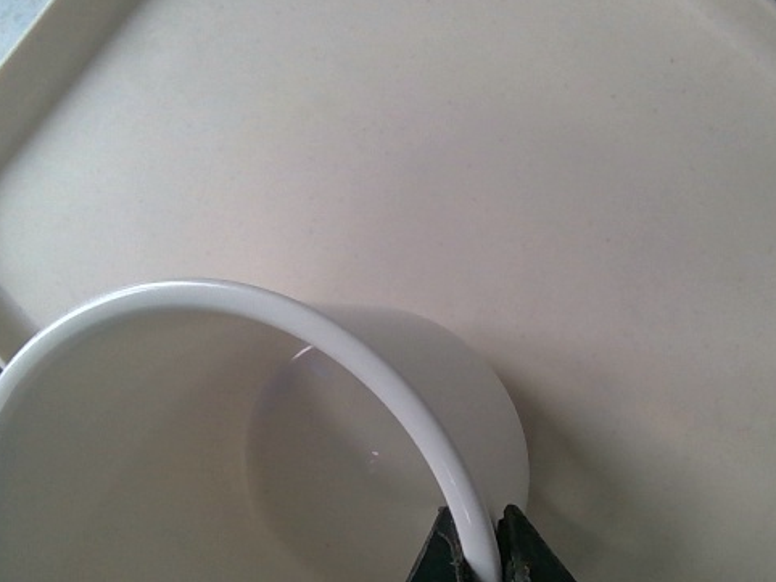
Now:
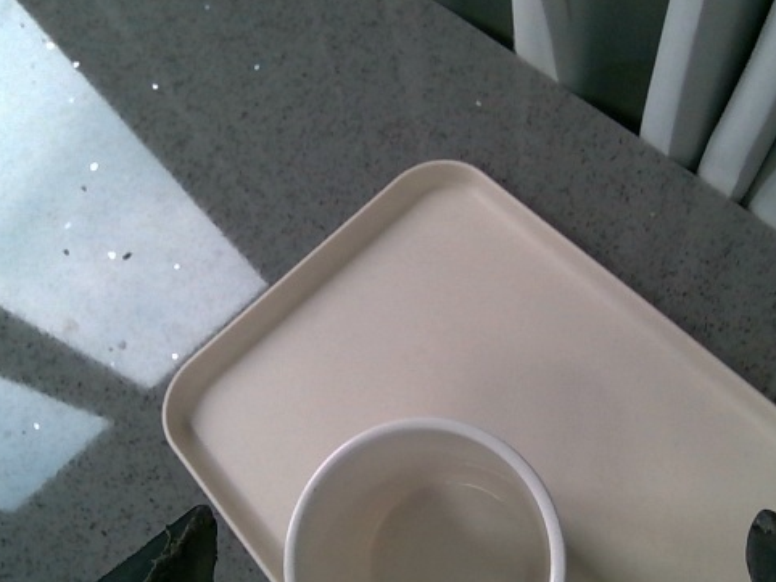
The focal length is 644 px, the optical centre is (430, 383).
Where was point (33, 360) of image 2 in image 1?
out of view
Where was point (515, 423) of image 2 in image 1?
[488, 224]
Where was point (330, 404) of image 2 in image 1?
[185, 203]
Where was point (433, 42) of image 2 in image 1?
out of view
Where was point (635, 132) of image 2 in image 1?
out of view
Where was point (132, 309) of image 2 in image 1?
out of view
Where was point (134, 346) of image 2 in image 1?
out of view
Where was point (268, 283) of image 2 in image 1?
out of view
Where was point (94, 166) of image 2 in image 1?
out of view
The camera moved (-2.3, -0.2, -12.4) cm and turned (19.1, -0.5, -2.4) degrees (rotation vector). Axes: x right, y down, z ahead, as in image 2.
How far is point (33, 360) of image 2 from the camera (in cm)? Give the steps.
Same point in image 1: out of view, so can't triangulate
Depth by eye ≈ 37.3 cm
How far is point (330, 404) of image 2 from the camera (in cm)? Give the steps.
Same point in image 1: (185, 203)
Lens distortion: small
Corrected for the turn = (185, 203) rotated by (-19.1, 0.5, 2.4) degrees = (203, 413)
Shift in x = 203 - 330 = -127 px
Pixels from centre = 203 - 430 = -227 px
Depth = (focal length * move right - pixels from centre * move ahead) / shift = (644 * (-2.3) - (-227) * (-12.4)) / (-127) = (-1481.2 - 2814.8) / (-127) = -4296 / (-127) = 33.8 cm
